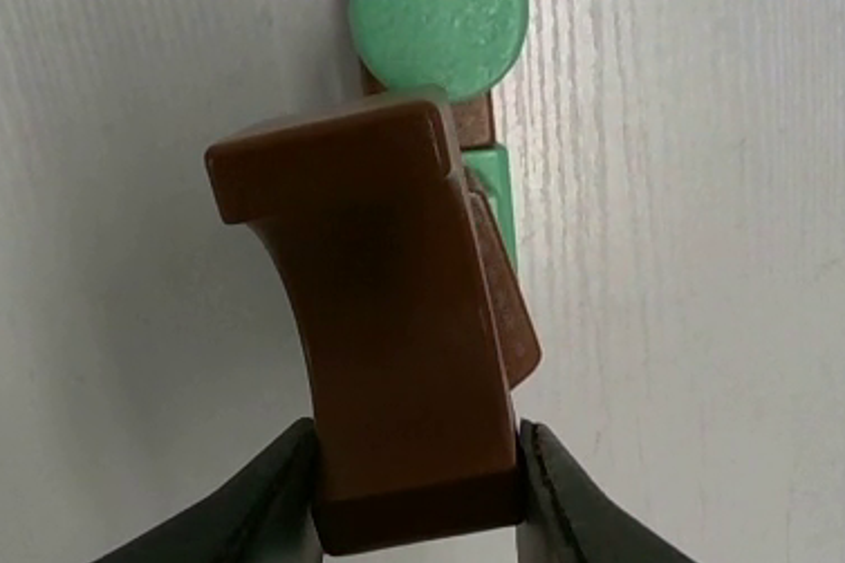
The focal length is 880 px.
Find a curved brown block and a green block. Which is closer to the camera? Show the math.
Curved brown block: pixel (355, 196), depth ~ 11.2 cm
Green block: pixel (440, 3), depth ~ 14.1 cm
Comparison: 11.2 < 14.1
Closer to the camera: curved brown block
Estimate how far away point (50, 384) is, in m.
0.246
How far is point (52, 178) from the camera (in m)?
0.228
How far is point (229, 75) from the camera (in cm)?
22.4
